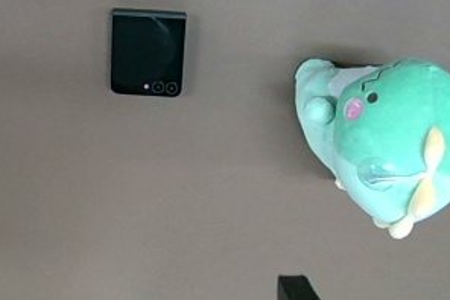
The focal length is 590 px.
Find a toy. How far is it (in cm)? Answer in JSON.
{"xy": [394, 131], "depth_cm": 41.2}
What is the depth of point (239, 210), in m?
0.623
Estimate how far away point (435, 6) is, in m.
0.549
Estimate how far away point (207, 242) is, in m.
0.637
